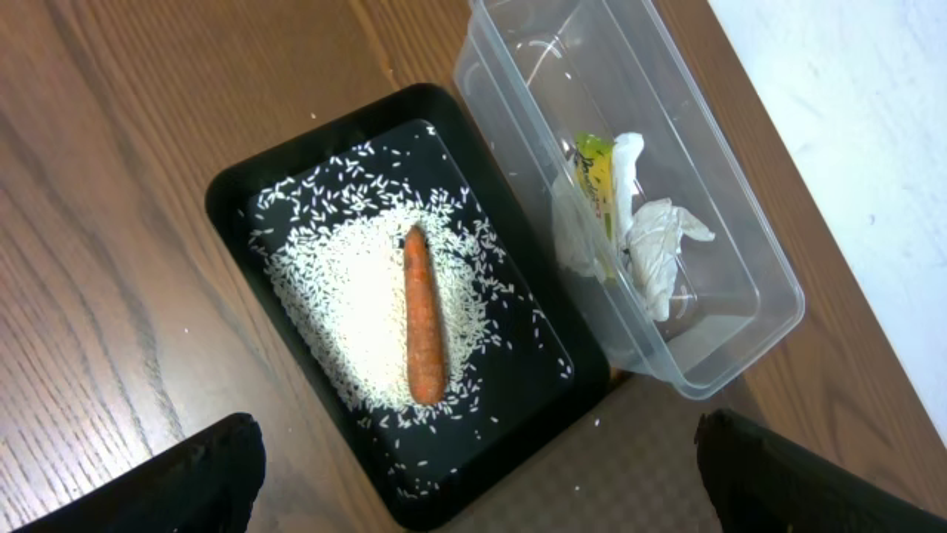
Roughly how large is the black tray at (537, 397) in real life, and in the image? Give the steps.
Actual span: about 28.2 cm
Opposite edges: (316, 130), (516, 466)
Span in pixels = sqrt((516 - 316)^2 + (466 - 130)^2) = 391 px
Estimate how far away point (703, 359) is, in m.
0.358
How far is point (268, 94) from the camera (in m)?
0.358
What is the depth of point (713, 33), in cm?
49.8
